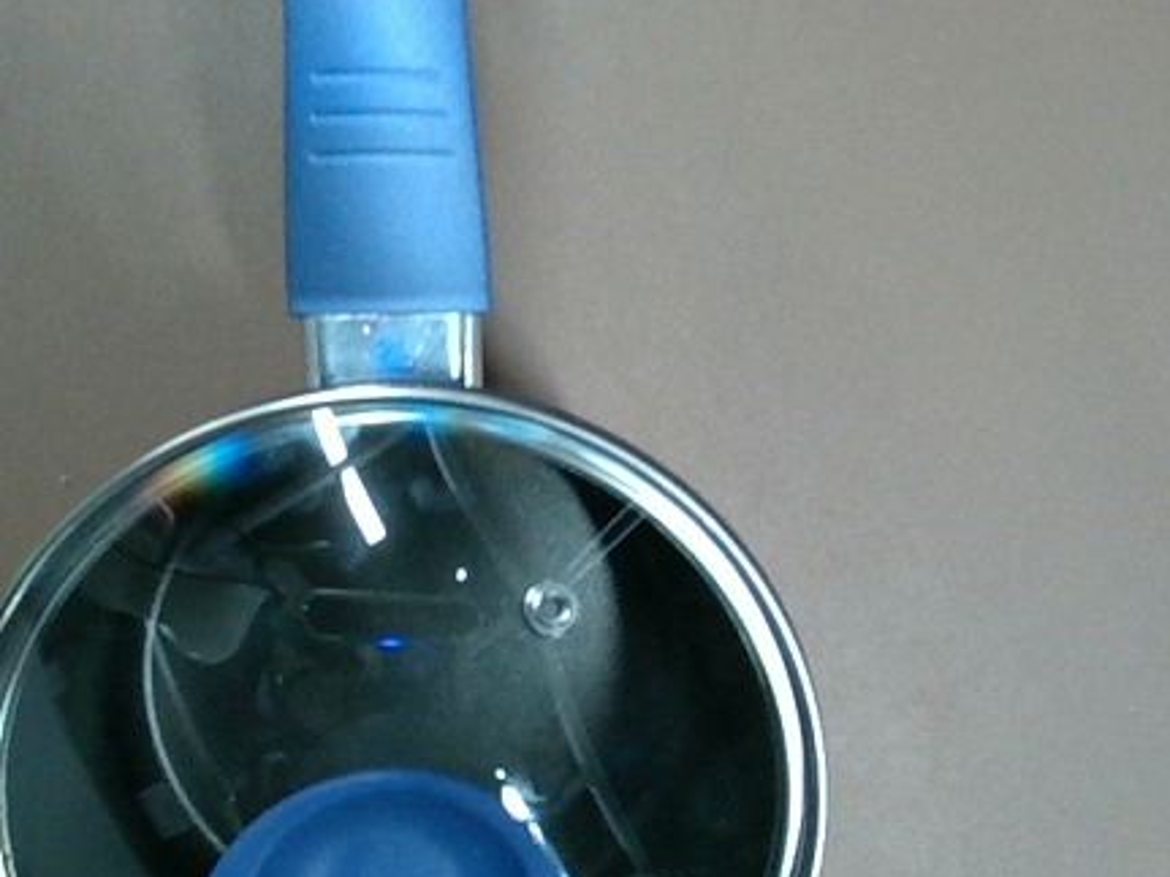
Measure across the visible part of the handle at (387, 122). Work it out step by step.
True span ~ 3.2 cm
Endpoints: (285, 125), (472, 121)
Apparent span = sqrt((472 - 285)**2 + (125 - 121)**2) = 187 px
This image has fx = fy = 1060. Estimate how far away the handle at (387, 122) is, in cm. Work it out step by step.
Distance from the camera = focal length * true span / apparent span = 1060 * 3.2 / 187 = 18.1 cm
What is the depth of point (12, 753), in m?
0.206
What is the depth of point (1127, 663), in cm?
30.3
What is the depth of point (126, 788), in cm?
23.3
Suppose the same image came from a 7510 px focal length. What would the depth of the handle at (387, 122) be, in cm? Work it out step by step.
Distance from the camera = focal length * true span / apparent span = 7510 * 3.2 / 187 = 128.5 cm
